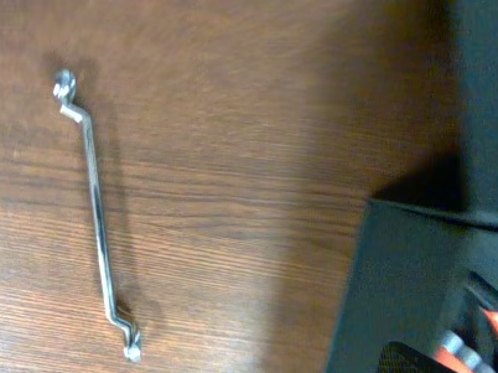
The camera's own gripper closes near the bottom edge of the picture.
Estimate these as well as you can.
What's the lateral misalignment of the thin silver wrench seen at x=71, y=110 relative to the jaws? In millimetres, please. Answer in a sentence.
The lateral move that lines the hand up with the thin silver wrench seen at x=71, y=110 is 60 mm to the left.
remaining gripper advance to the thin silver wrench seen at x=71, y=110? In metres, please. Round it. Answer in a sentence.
The remaining forward travel before the fingers are even with the thin silver wrench seen at x=71, y=110 is 0.14 m.
